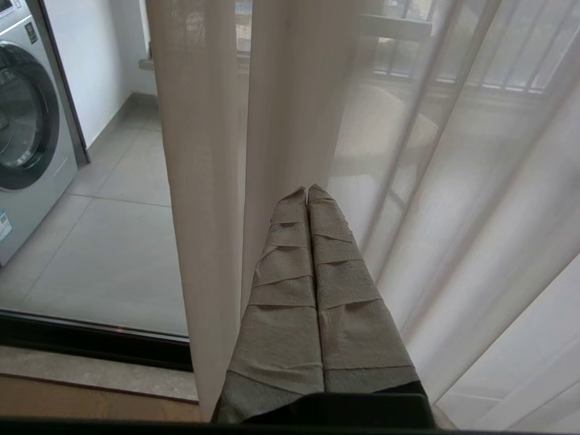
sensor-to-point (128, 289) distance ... 1.34 m
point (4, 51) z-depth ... 1.16 m
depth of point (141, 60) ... 1.99 m
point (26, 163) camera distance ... 1.32 m
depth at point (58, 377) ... 1.07 m
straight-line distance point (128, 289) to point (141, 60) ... 1.26 m
